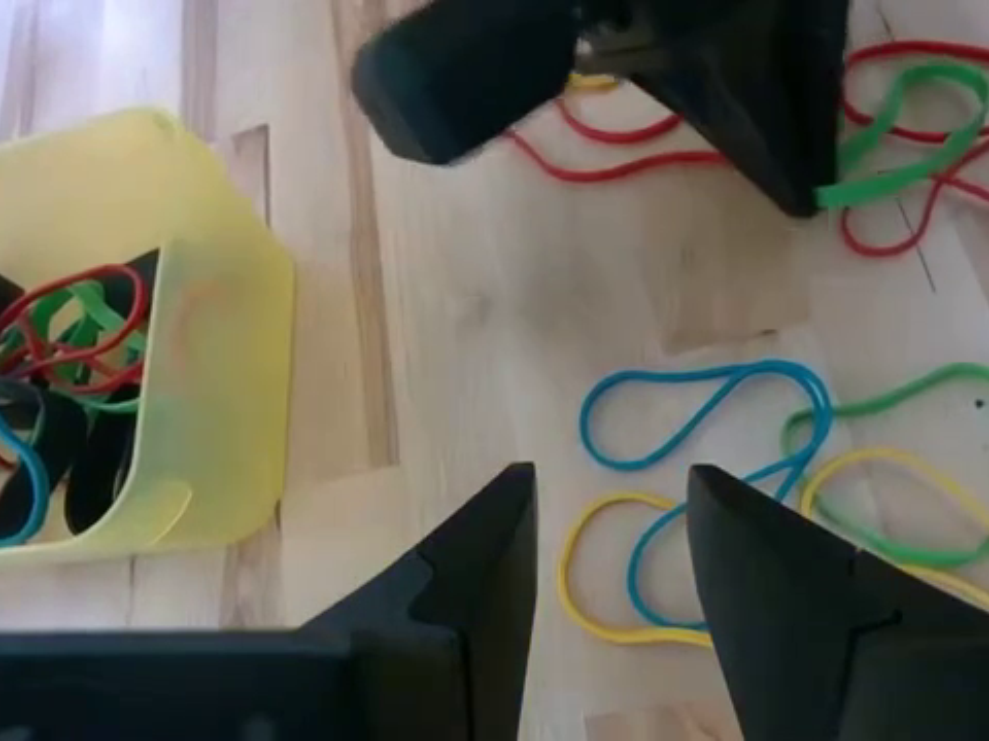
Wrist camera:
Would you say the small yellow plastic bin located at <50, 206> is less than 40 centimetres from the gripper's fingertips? Yes
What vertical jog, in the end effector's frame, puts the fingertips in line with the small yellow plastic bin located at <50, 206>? Up: 3.3 centimetres
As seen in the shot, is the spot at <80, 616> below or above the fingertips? Below
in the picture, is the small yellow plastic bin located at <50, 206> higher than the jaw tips Yes
